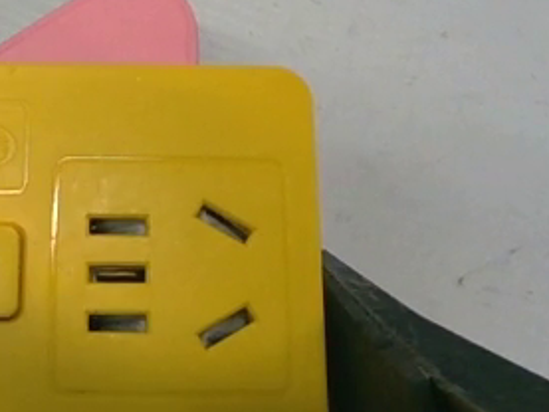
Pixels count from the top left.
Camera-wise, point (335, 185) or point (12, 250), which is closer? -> point (12, 250)
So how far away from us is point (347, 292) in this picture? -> 120 millimetres
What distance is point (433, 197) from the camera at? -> 257 millimetres
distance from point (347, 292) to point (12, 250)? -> 45 millimetres
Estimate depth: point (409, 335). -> 104 millimetres
